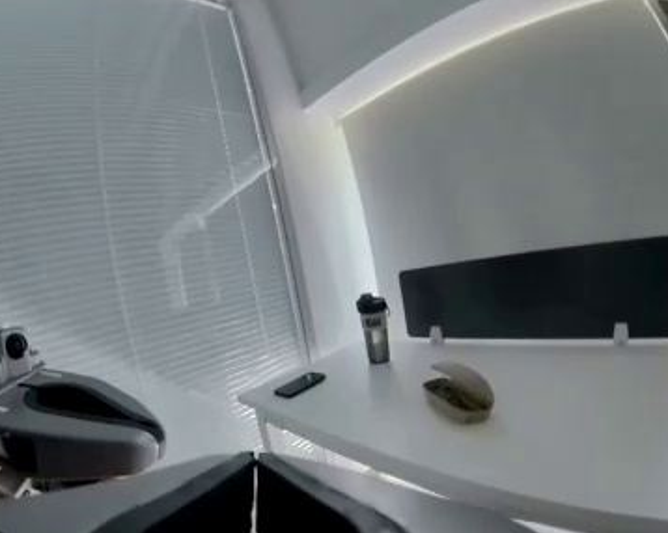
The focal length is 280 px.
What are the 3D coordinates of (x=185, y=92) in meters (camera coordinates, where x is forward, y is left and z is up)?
(0.829, 0.474, 0.632)

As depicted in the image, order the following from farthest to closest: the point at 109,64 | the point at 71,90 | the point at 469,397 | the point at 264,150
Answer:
the point at 264,150 → the point at 109,64 → the point at 71,90 → the point at 469,397

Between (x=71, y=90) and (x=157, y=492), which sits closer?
(x=157, y=492)

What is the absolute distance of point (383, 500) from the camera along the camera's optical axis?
2.54 inches

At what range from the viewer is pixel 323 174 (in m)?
1.214

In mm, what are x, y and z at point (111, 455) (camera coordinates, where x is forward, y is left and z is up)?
(74, 87, -76)

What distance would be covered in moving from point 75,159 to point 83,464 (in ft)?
2.744

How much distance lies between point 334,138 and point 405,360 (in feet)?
3.336

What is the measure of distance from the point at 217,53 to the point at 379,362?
131.3cm

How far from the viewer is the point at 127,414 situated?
0.316 feet

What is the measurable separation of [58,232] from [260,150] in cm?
75.0

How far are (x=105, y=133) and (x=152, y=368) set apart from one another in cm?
69.4

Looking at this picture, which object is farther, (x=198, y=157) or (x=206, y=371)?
(x=198, y=157)

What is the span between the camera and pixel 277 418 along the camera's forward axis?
1.992 feet

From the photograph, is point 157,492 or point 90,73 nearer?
point 157,492

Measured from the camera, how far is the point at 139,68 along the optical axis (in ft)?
2.332

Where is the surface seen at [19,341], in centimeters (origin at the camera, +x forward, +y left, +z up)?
(9.9, 18.9, -4.1)

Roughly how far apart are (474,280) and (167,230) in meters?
0.914

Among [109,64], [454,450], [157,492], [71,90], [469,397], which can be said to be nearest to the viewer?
[157,492]

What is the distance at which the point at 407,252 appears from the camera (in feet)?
3.907

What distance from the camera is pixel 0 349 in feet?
0.280

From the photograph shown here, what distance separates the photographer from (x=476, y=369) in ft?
2.217

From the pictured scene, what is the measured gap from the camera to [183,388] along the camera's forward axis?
65.4 centimetres
